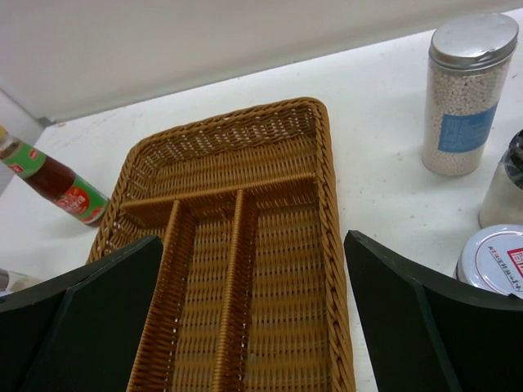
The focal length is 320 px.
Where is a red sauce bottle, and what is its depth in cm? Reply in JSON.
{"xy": [50, 177], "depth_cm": 41.9}
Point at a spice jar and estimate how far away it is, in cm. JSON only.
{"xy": [471, 51], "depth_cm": 23.9}
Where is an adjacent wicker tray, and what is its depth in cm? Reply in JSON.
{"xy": [234, 188], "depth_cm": 36.3}
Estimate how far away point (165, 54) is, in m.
0.607
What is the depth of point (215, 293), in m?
0.358
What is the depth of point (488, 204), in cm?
28.7
